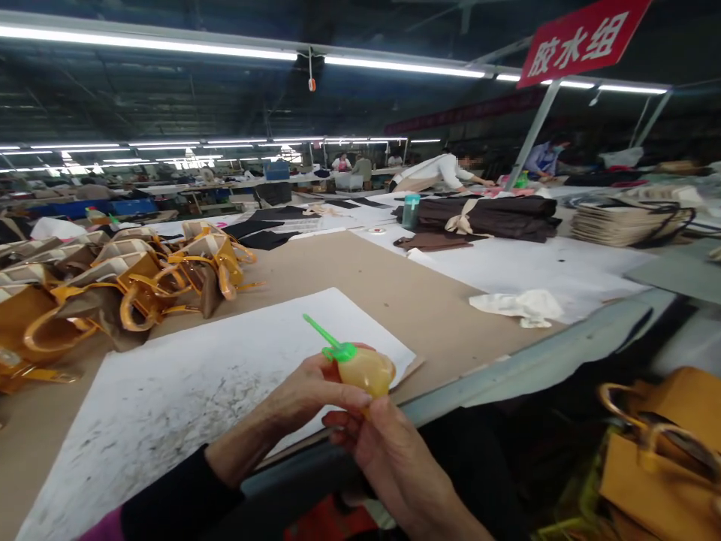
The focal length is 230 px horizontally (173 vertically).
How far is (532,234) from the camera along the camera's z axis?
110.5 centimetres

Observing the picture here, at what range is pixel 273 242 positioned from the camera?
3.250ft

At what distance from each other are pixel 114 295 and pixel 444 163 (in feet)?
8.188

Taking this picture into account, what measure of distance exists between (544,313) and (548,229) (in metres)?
0.733

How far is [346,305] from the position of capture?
22.66 inches

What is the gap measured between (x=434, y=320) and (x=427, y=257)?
40.2 cm

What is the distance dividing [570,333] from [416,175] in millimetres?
2142

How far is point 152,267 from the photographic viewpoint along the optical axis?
0.496m

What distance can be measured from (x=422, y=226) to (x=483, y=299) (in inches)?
28.40

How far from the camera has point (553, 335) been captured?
534mm

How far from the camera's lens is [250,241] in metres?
1.010

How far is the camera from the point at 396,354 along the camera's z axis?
1.457ft

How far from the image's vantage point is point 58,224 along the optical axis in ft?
3.094

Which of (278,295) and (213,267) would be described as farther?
(278,295)

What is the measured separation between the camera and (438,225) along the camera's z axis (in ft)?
3.937

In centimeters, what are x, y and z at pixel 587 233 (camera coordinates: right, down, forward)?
(88.5, -20.3, 108.9)

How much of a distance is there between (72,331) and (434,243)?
3.682 ft

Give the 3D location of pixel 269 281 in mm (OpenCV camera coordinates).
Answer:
(-283, 45, 686)

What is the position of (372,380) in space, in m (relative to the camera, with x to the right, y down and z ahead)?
(0.010, 0.151, 0.255)

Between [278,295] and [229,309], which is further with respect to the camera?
[278,295]
